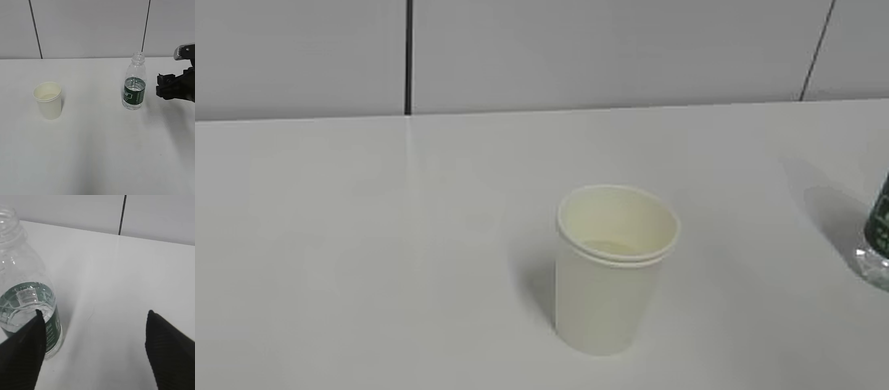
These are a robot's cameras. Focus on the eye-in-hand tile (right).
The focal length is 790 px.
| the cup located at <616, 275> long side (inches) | 4.2 |
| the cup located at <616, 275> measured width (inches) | 2.5 |
